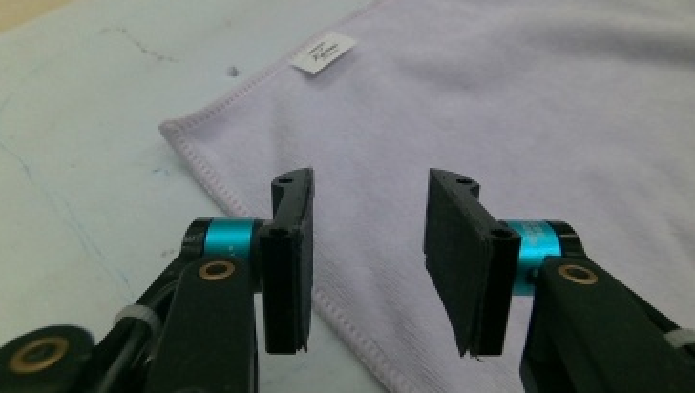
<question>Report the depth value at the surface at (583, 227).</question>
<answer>6.5 in.</answer>
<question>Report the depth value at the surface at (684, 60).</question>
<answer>8.8 in.</answer>
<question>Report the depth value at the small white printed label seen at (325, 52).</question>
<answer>7.8 in.</answer>
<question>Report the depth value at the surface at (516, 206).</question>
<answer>6.6 in.</answer>
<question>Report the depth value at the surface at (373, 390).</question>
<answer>5.1 in.</answer>
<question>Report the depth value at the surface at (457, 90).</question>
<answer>7.6 in.</answer>
